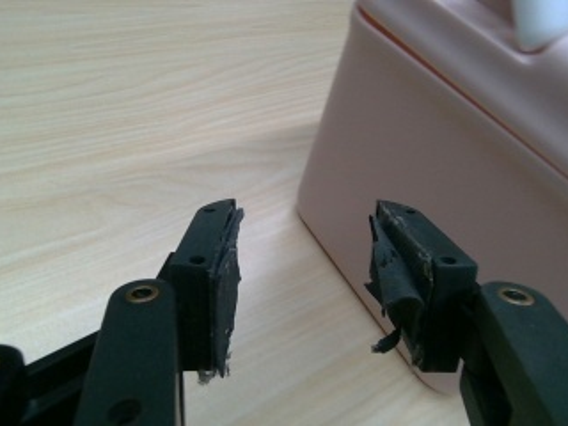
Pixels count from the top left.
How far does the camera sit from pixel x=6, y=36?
31.2 cm
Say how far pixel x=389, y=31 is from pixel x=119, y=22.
31.6 cm
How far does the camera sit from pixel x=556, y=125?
10.9 cm
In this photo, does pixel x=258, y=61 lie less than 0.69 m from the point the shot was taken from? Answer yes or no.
yes
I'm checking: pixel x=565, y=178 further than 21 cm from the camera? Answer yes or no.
no
